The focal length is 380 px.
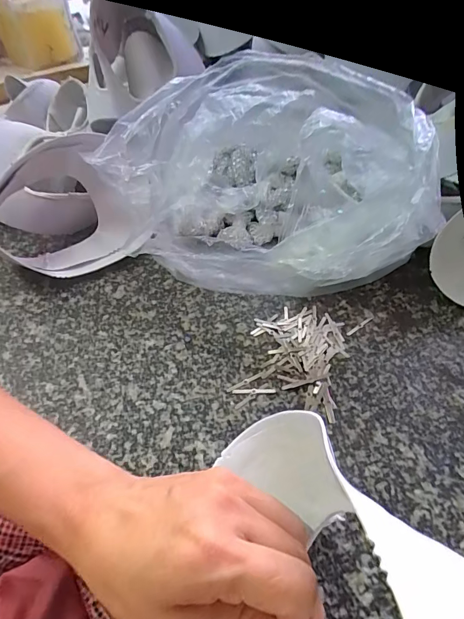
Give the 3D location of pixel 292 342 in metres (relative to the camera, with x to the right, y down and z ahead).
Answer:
(0.046, 0.025, 0.289)

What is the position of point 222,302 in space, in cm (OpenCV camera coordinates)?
(-0.8, -0.6, 32.4)

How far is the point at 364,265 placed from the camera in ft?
0.864

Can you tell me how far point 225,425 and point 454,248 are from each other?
23.1cm

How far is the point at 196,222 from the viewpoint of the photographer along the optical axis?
1.182 feet

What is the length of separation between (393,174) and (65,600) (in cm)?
39.6

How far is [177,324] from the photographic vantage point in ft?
1.015

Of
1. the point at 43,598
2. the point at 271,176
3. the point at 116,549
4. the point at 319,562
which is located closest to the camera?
the point at 116,549

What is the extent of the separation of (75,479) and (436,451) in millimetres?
207

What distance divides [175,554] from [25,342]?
0.221m

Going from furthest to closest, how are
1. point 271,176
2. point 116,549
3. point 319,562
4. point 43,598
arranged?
point 271,176, point 43,598, point 319,562, point 116,549

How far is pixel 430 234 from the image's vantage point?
259mm

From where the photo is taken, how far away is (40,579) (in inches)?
11.44

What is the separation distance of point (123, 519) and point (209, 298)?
19.2 centimetres

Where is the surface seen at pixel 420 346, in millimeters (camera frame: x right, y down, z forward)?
(142, 28, 287)

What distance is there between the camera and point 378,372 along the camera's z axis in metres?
0.274

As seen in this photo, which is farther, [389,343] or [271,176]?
[271,176]

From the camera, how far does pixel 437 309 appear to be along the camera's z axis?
312 mm

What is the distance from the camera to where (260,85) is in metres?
0.342

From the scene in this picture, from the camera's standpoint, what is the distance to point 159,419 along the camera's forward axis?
25.3 cm

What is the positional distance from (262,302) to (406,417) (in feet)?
0.452

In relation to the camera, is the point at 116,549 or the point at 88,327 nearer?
the point at 116,549

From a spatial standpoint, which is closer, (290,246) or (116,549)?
(116,549)
